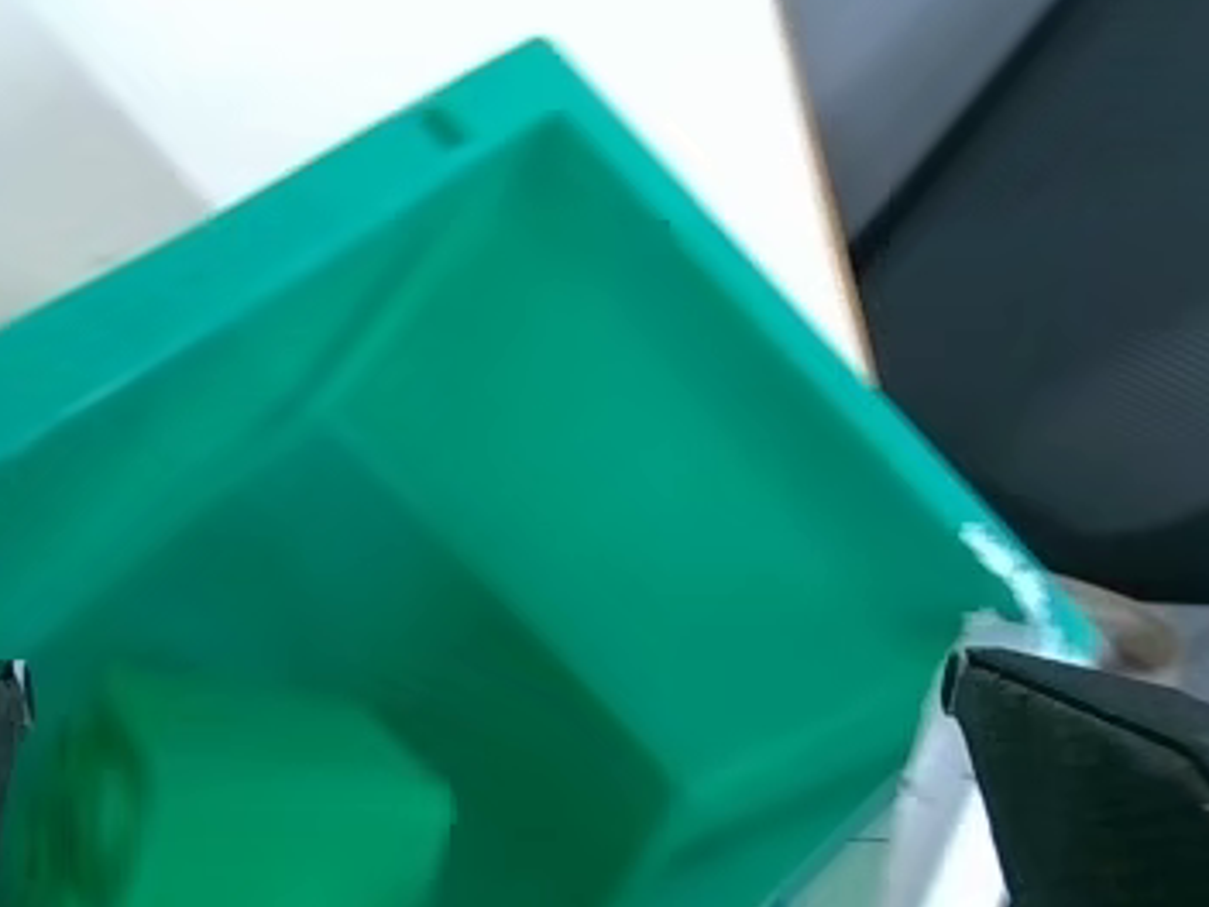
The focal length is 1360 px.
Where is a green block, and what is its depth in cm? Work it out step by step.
Position in the image: (211, 905)
Edge pixels: (40, 838), (427, 898)
Apparent span = sqrt((427 - 40)^2 + (898 - 838)^2) = 392 px
Real span: about 6.0 cm
Depth = focal length * real span / apparent span = 1360 * 6.0 / 392 = 20.8 cm
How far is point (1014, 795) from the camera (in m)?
0.093
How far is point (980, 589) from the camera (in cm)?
22.6
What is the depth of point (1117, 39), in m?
0.791
